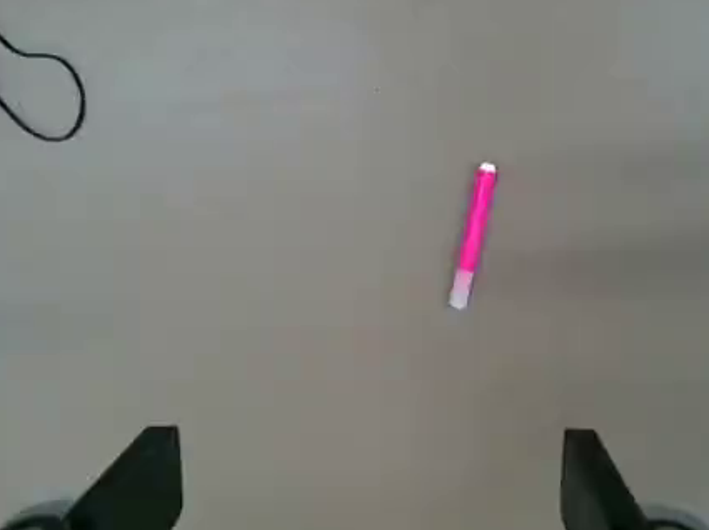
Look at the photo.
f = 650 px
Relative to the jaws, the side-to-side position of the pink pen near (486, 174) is 6.7 centimeters to the right.
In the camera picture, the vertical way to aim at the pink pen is up.
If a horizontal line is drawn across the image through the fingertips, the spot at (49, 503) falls below it.
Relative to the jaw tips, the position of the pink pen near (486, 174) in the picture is higher.
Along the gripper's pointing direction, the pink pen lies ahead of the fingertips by 41.5 centimeters.
